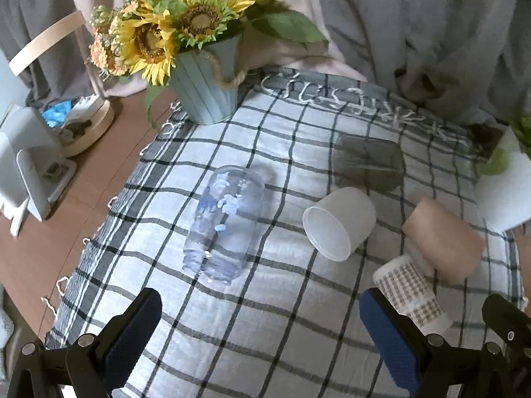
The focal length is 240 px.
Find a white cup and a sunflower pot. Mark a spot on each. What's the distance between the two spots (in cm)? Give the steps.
White cup: at (342, 219), depth ≈ 22.4 cm
Sunflower pot: at (209, 100), depth ≈ 34.7 cm
Difference across the image ≈ 25.0 cm
Depth difference = 34.7 − 22.4 = 12.3 cm
Distance = √(difference across the image² + depth difference²) = √(25.0² + 12.3²) = 27.9 cm
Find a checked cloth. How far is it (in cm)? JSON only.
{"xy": [266, 368], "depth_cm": 22.0}
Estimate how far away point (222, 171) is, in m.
0.258
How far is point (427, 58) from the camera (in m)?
0.260
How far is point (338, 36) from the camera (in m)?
0.350
